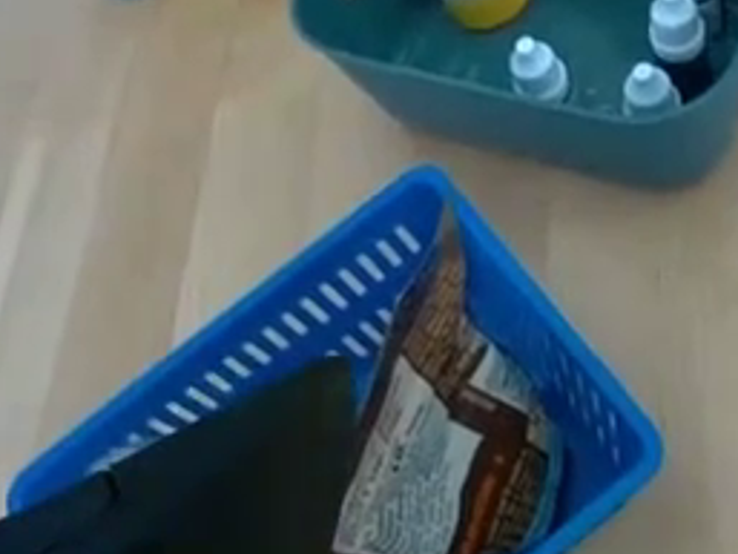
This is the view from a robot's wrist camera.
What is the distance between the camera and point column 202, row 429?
In camera coordinates, point column 202, row 429 has a depth of 8.9 centimeters.
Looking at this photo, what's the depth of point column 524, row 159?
The distance from the camera to point column 524, row 159 is 32.8 centimeters.
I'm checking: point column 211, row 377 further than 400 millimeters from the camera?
nope
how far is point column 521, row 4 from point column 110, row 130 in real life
Straight-line distance, point column 110, row 130 to point column 521, row 4: 18.3 centimeters.
